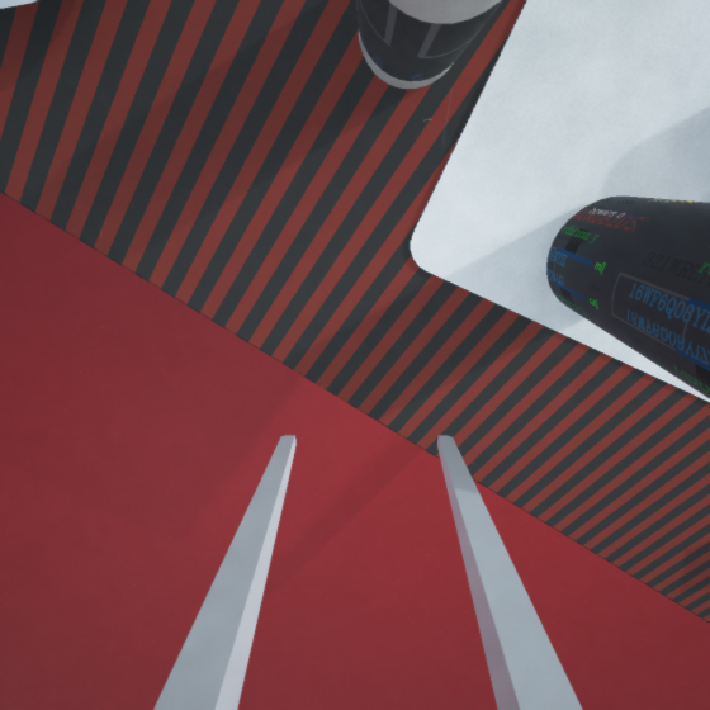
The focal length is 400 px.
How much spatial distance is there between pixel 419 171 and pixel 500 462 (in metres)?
0.170

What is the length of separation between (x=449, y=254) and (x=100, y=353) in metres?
1.322

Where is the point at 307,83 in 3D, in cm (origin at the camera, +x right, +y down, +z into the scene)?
(-2.0, -11.2, 16.4)

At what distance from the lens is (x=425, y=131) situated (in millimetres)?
170

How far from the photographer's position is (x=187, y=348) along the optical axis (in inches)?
47.55

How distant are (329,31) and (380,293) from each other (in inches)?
4.26

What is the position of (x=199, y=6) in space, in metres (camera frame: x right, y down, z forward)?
(-0.060, -0.135, 0.154)

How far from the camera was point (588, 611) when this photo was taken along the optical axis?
1667 millimetres

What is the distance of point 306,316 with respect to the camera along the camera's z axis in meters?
0.205

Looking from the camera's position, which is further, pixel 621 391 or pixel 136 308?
pixel 136 308

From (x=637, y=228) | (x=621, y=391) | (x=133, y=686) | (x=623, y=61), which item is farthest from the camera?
(x=133, y=686)

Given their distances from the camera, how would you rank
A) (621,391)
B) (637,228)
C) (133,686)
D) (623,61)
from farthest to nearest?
(133,686), (621,391), (623,61), (637,228)

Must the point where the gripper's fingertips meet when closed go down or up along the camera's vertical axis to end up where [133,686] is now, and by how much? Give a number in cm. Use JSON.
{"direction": "down", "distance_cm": 160.5}

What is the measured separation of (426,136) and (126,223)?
5.65 inches

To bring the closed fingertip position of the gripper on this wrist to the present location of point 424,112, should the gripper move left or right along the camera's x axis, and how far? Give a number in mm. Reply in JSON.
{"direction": "right", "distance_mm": 24}

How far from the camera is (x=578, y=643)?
5.760 feet

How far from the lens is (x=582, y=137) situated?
16.7 cm

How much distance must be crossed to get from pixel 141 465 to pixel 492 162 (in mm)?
1544

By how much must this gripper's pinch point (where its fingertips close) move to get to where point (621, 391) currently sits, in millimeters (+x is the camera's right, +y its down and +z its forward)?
(142, -14, 58)

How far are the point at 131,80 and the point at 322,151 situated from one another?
83mm

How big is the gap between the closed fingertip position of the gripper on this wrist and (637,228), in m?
0.122

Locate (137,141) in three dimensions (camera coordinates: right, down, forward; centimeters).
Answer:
(-9.5, -9.3, 17.4)

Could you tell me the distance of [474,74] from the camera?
0.161 m

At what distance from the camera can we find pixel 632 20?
0.151 m

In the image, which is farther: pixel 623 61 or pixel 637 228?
pixel 623 61

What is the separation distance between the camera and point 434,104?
166mm

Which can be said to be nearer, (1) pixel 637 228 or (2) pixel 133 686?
(1) pixel 637 228
